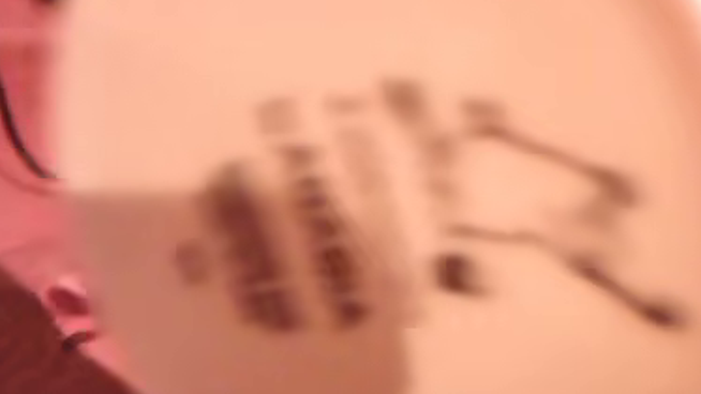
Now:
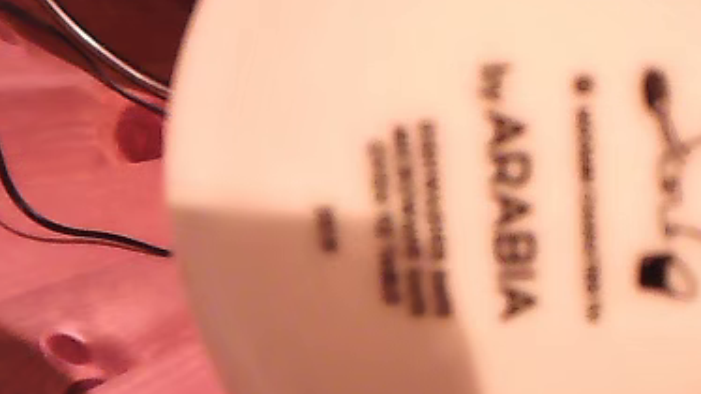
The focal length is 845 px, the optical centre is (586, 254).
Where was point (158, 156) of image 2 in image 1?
hidden
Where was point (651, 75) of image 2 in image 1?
moved
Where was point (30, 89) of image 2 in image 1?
[34, 43]
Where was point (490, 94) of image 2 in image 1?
moved
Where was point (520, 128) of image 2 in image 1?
moved
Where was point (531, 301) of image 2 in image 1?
moved
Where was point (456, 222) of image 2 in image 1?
moved
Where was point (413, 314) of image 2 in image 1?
moved
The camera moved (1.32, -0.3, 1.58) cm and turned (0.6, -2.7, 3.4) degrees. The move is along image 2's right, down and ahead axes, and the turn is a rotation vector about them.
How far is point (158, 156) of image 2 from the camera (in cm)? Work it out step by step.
Match in image 1: hidden, so can't triangulate
Depth by eye ≈ 44.1 cm
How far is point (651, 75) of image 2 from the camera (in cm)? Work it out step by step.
Match in image 1: it moved, so can't triangulate
Depth by eye ≈ 7.3 cm
